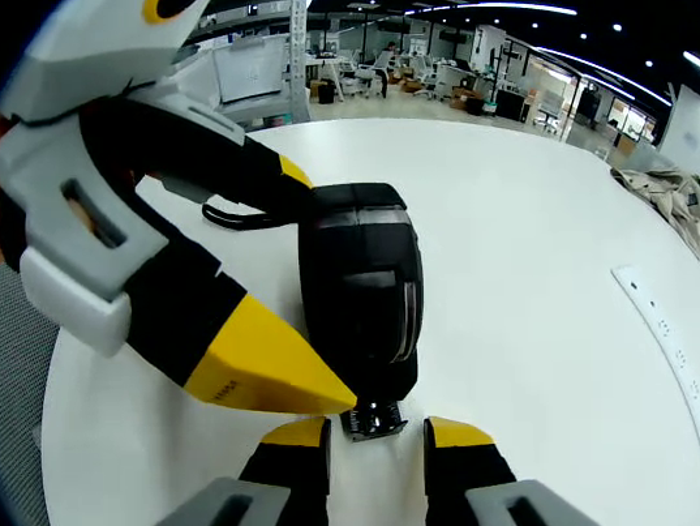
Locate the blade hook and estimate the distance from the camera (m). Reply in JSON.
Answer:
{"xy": [374, 418], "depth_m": 0.110}

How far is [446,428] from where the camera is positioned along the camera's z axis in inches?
3.30

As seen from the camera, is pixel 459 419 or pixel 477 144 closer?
pixel 459 419

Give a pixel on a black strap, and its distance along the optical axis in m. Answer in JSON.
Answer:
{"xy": [237, 217], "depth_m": 0.237}

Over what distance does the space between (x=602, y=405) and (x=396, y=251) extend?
179mm

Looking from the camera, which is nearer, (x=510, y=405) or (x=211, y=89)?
(x=510, y=405)

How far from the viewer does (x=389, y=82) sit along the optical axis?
4.42 m

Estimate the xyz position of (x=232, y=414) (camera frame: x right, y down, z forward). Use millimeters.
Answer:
(-66, 79, 123)

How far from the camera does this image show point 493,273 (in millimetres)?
193

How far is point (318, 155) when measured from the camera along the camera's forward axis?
34.6 cm

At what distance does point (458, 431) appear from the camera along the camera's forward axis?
8.0 cm

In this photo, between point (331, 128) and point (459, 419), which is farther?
point (331, 128)

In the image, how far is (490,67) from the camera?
353.6 centimetres

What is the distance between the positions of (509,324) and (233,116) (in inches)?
38.91

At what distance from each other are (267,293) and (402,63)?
5.54 m

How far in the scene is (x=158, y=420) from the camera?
0.11 metres

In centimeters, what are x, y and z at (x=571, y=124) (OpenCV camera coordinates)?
(421.8, -293.3, 363.0)

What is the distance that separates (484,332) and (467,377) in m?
0.04

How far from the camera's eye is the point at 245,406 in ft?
0.21
